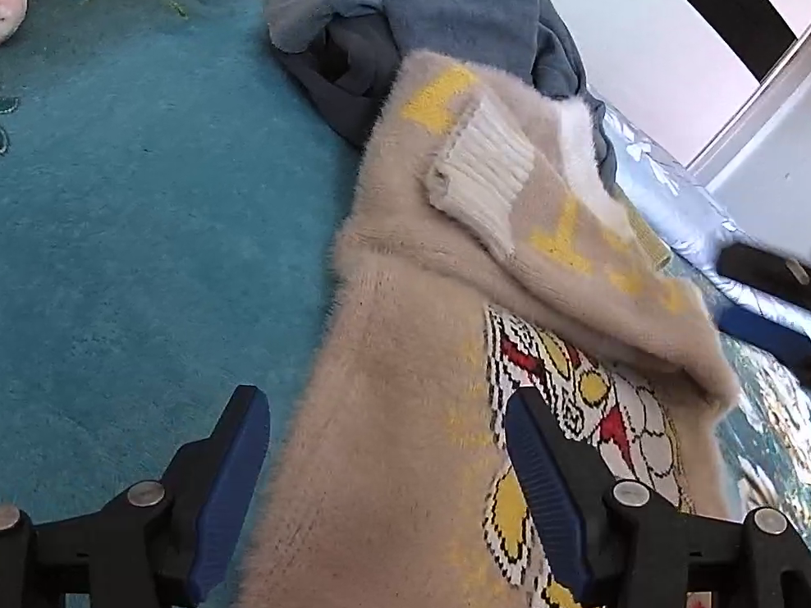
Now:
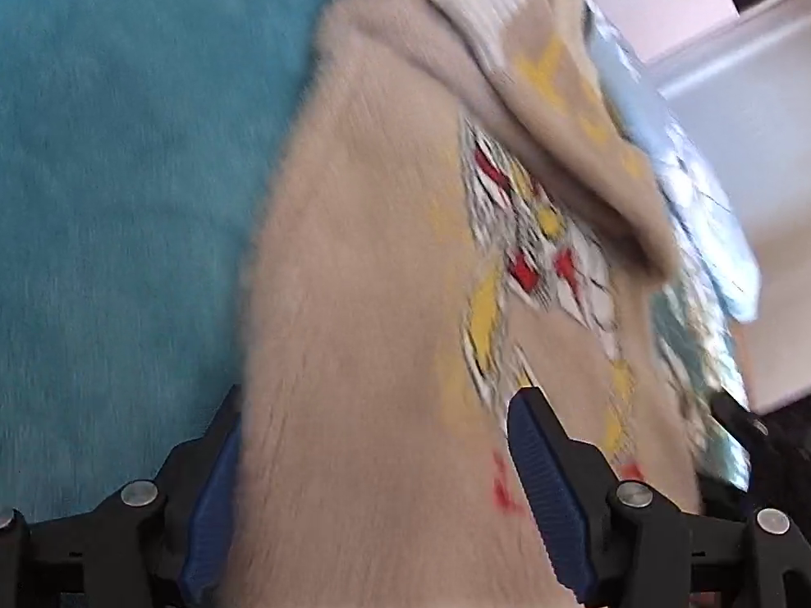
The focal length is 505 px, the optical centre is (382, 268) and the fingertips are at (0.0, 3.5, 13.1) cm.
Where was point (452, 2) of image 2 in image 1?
[453, 203]
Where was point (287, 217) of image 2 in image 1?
[308, 438]
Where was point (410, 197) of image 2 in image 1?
[428, 409]
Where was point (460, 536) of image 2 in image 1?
out of view
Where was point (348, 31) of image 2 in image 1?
[360, 253]
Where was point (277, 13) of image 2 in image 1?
[291, 248]
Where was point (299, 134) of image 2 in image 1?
[319, 370]
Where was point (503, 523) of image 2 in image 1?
out of view
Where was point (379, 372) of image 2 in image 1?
[392, 569]
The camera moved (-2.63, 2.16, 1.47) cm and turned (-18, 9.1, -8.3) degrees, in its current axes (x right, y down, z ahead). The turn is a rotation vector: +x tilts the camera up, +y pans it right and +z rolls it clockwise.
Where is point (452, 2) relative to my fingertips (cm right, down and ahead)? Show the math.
Same point in image 1: (453, 203)
Lens distortion: too large to triangulate
Depth by eye ~ 21.4 cm
Right of the camera ~ 3.3 cm
Down from the camera ~ -12.7 cm
From the fingertips = (right, down, depth) - fingertips = (3.3, -12.7, 21.4) - (0.0, 3.5, 13.1) = (3.3, -16.2, 8.3) cm
Would the fingertips close on that exact spot? no
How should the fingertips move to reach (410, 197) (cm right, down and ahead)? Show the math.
Same point in image 1: (428, 409)
Lens distortion: small
Corrected for the turn = (428, 409) rotated by (18, -9.1, 8.3) degrees = (338, 246)
Disparity in x = 338 - 410 = -72 px
Pixels from centre = 338 - 382 = -44 px
Depth = (focal length * move right - pixels from centre * move ahead) / disparity = (505 * (-2.63) - (-44) * 1.47) / (-72) = (-1328.15 - (-64.68)) / (-72) = -1263.47 / (-72) = 17.5 cm
Right of the camera = (x - centre x) * depth / focal length = (410 - 382) * 17.5 / 505 = 1.0 cm
Down from the camera = (y - centre y) * depth / focal length = (197 - 268) * 17.5 / 505 = -2.5 cm
From the fingertips = (right, down, depth) - fingertips = (1.0, -2.5, 17.5) - (0.0, 3.5, 13.1) = (1.0, -6.0, 4.4) cm
Would the fingertips close on that exact spot? no
